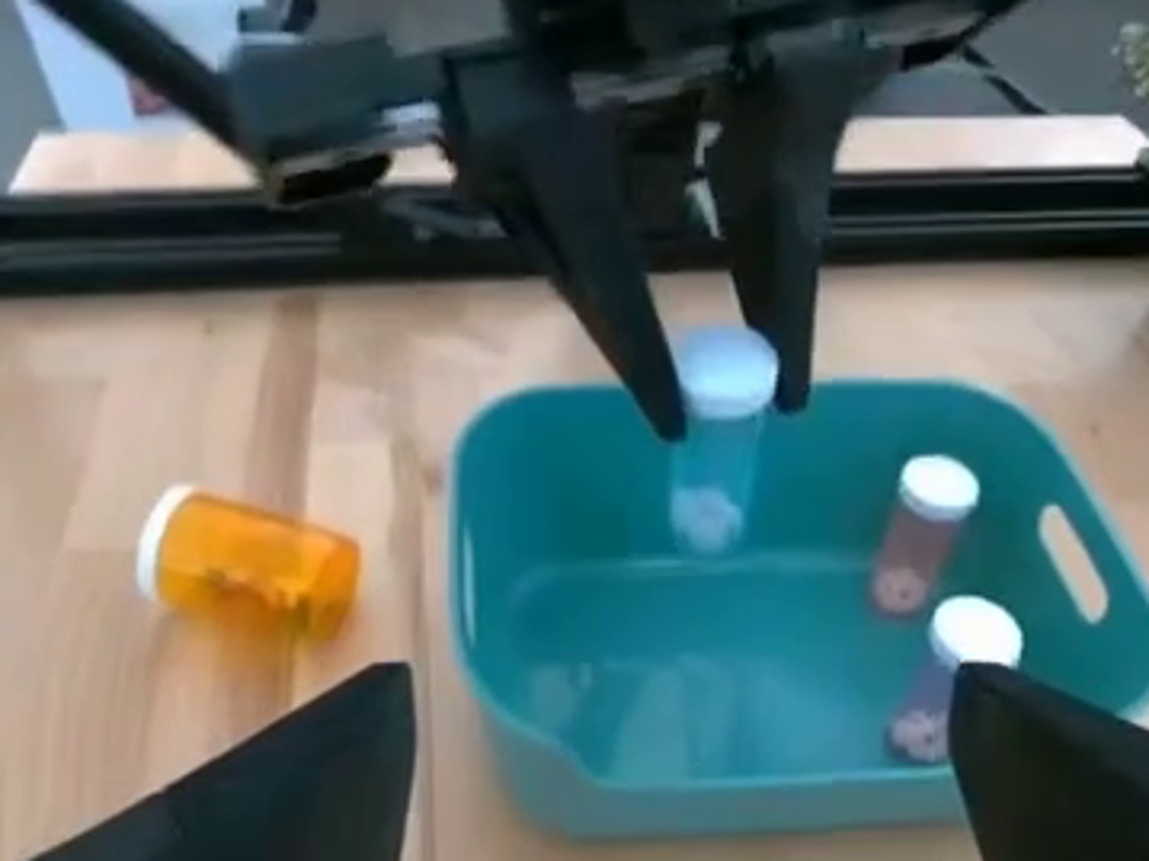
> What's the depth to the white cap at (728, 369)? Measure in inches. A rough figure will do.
9
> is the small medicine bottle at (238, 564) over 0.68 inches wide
yes
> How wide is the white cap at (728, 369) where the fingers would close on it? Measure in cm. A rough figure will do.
2
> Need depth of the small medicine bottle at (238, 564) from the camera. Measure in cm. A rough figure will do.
36
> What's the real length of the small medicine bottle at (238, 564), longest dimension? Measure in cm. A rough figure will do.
7
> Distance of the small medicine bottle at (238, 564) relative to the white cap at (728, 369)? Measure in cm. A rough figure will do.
20
